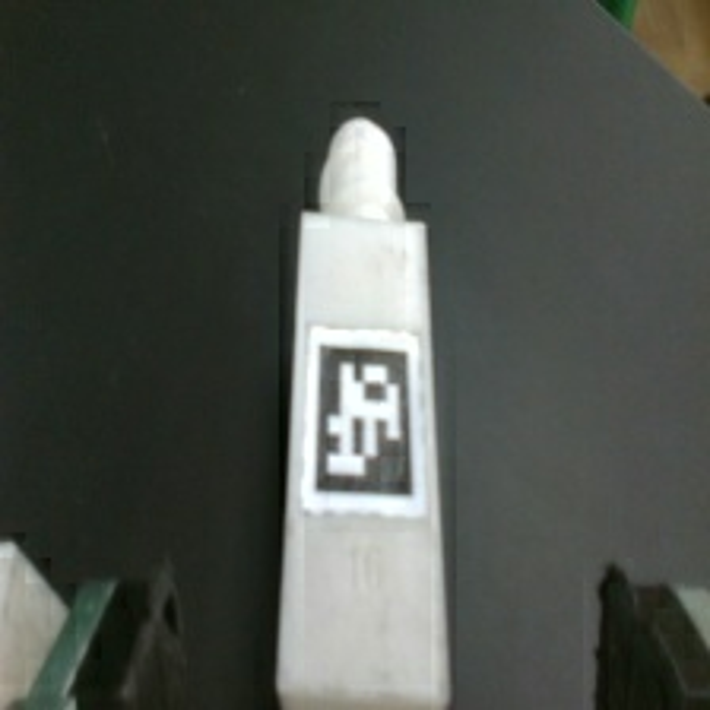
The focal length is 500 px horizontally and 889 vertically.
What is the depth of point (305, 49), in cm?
18.7
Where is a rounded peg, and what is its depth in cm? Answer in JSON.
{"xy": [362, 153], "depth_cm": 13.6}
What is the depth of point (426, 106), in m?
0.181
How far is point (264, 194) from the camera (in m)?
0.164
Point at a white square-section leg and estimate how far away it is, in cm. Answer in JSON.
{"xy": [359, 413], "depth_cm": 10.5}
